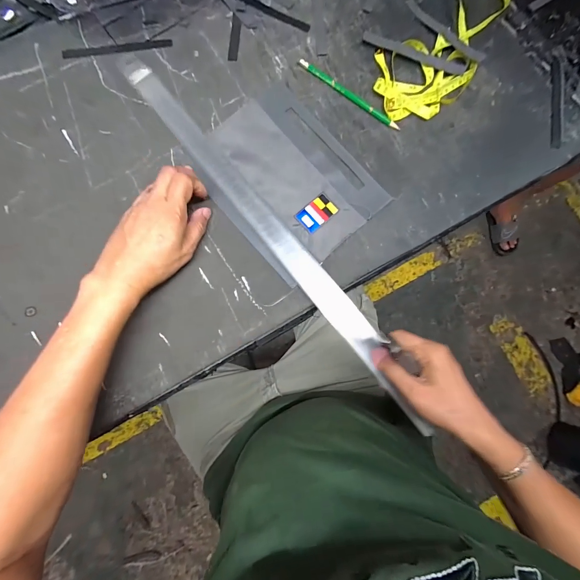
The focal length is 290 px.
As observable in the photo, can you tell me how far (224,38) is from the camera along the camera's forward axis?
402 millimetres

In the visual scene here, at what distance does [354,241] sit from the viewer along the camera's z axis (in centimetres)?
36.8

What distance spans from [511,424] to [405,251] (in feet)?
4.48

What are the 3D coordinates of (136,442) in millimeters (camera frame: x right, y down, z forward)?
(-600, 598, 1129)

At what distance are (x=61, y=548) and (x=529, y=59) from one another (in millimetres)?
1840

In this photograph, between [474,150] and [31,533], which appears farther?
[474,150]

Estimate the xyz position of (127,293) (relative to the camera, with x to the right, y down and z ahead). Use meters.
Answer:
(-0.158, 0.004, 0.281)

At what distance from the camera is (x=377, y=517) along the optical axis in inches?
10.07

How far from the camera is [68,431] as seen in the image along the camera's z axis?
0.25 meters

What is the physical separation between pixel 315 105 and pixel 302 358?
0.41m

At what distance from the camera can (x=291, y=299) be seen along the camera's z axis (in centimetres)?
35.4

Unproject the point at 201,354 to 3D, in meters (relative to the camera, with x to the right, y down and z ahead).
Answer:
(-0.104, 0.076, 0.342)

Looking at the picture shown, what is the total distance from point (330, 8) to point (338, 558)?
0.65 meters

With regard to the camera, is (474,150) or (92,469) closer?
(474,150)

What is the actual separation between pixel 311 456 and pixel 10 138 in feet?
1.76

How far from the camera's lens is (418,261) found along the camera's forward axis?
1.29m

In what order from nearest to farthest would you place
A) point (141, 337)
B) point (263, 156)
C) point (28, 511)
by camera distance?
point (28, 511) → point (141, 337) → point (263, 156)

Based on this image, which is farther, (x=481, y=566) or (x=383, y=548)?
(x=383, y=548)

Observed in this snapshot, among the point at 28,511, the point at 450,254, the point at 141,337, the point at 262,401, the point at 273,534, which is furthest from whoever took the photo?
the point at 450,254

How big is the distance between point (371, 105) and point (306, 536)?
1.671 ft

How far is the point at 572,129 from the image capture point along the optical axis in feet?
1.35

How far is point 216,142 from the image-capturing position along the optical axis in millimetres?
376

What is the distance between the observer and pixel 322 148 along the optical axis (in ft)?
1.26
